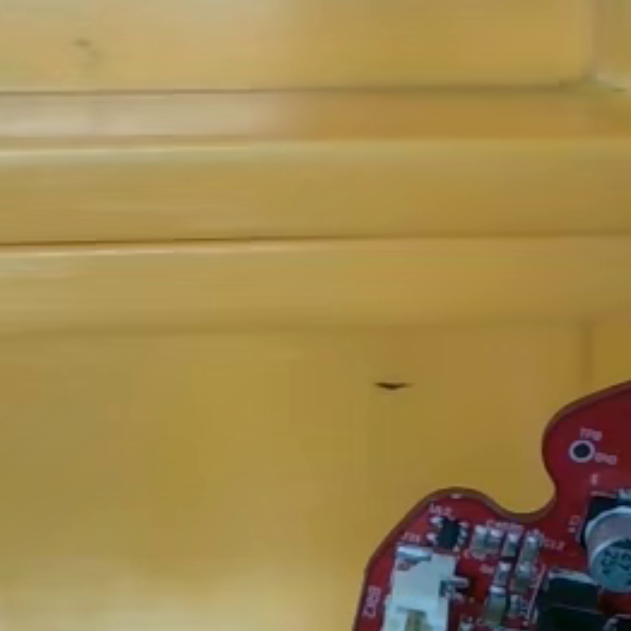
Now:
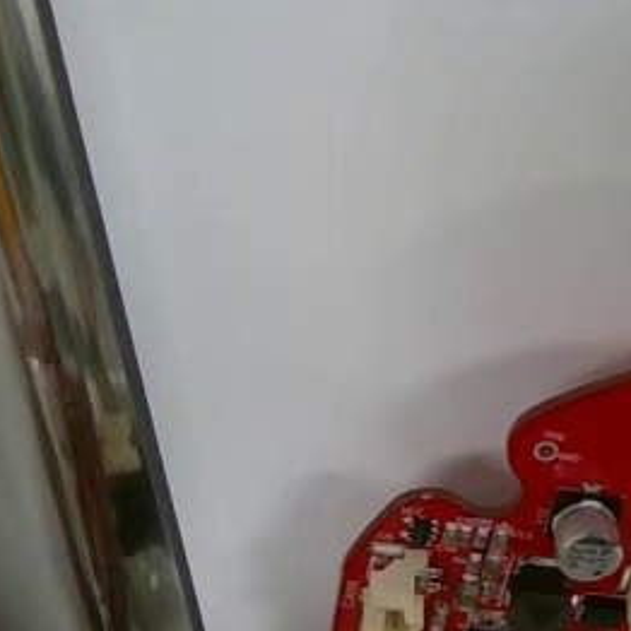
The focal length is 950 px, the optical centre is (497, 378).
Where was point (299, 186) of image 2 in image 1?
out of view
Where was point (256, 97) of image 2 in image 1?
out of view
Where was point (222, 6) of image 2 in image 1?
out of view
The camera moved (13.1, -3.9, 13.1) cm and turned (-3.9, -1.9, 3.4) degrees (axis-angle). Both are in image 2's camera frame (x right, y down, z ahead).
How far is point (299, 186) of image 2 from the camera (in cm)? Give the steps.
Match in image 1: out of view, so can't triangulate
Estimated depth ≈ 9.1 cm
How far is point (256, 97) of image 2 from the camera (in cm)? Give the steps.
Match in image 1: out of view, so can't triangulate
Estimated depth ≈ 8.7 cm
